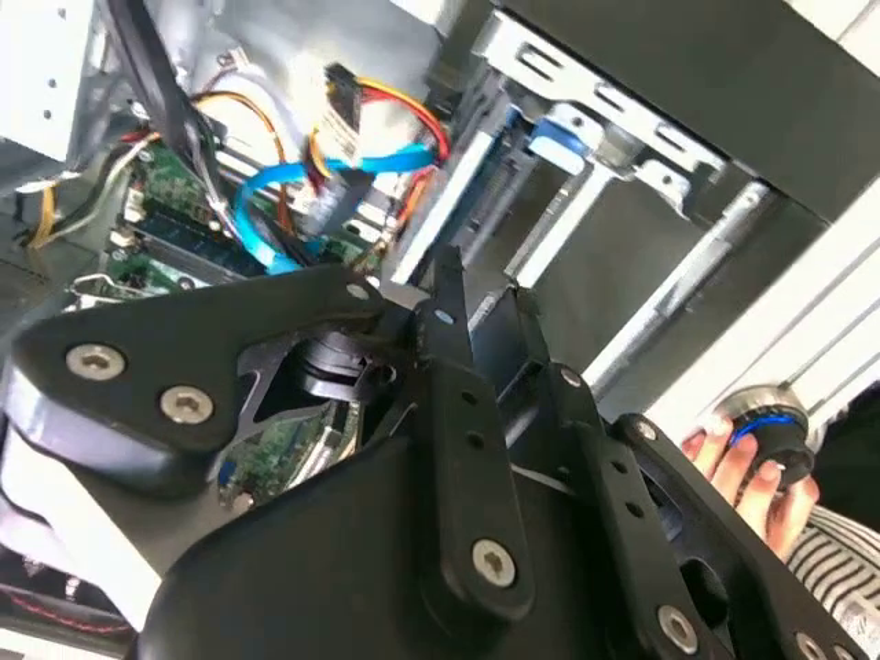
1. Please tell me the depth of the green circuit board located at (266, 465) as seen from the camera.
Around 450 millimetres.
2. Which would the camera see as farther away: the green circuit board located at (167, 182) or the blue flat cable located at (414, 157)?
Probably the green circuit board.
